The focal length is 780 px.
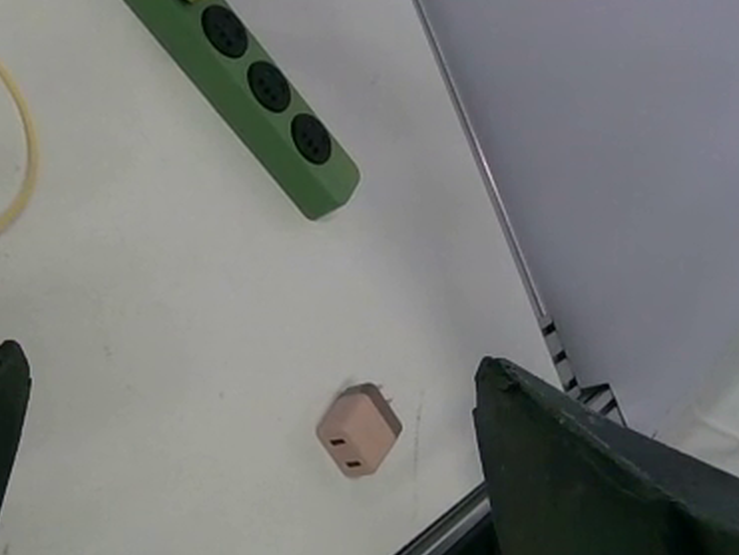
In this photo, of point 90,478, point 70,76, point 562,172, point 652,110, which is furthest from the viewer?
point 562,172

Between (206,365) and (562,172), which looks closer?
(206,365)

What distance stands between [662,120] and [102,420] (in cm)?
58.2

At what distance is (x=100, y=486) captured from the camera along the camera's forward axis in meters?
0.36

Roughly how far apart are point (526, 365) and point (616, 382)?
0.14 metres

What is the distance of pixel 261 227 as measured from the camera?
0.51m

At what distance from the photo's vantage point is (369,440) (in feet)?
1.58

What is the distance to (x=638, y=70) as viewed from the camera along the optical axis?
0.74 m

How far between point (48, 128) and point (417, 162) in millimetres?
355

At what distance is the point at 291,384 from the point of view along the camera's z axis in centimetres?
48.2

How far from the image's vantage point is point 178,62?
489 millimetres

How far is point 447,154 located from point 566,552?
2.108 feet

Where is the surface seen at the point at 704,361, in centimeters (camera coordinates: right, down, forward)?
(31.0, 7.8, 76.4)

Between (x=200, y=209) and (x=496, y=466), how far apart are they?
36.0cm

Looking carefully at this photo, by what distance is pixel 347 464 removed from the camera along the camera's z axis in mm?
486

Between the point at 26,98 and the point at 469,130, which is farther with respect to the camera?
the point at 469,130

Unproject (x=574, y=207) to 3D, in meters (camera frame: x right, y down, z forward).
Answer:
(0.202, -0.069, 0.803)

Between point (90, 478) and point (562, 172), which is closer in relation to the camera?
point (90, 478)

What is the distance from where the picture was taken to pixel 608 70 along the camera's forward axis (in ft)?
2.49

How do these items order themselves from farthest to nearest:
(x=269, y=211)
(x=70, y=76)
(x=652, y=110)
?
(x=652, y=110), (x=269, y=211), (x=70, y=76)

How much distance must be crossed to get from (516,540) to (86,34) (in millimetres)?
410

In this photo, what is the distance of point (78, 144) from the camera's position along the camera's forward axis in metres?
0.41

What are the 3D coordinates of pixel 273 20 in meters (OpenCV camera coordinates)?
(-0.073, -0.195, 0.588)
